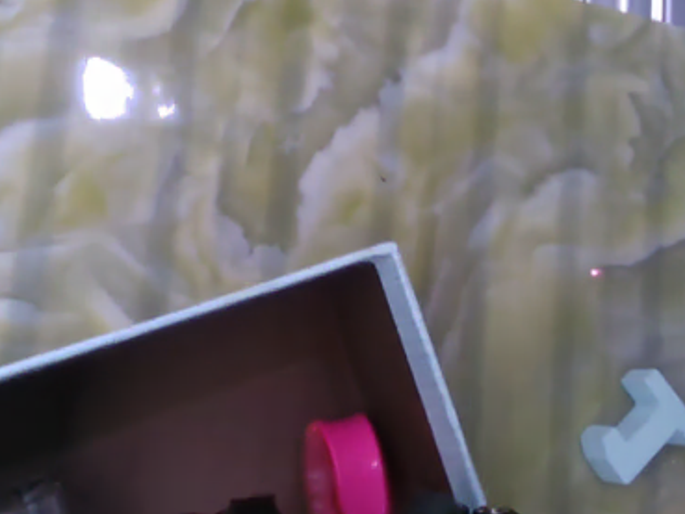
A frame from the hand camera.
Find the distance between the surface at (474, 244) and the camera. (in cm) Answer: 32.1 centimeters, roughly.
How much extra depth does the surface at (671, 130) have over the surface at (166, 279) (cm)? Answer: Close to 7.3 centimeters.
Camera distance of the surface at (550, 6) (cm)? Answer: The camera is 34.8 centimeters from the surface at (550, 6).
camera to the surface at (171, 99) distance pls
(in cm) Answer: It's 29.4 centimeters away.
